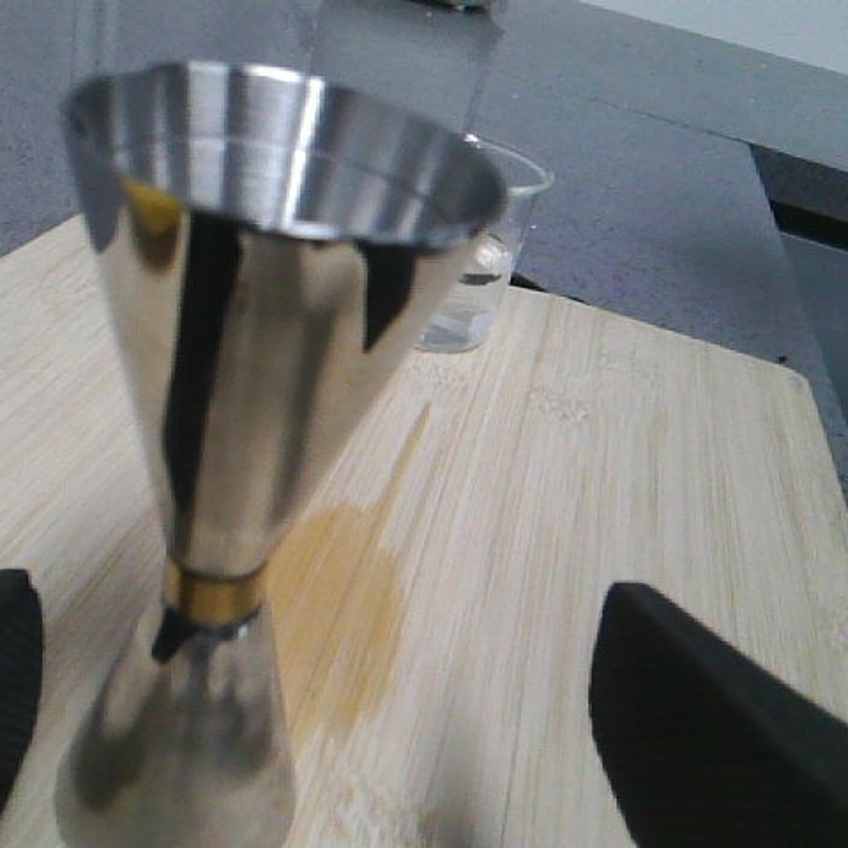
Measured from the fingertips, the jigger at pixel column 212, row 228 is 6.5 centimeters away.
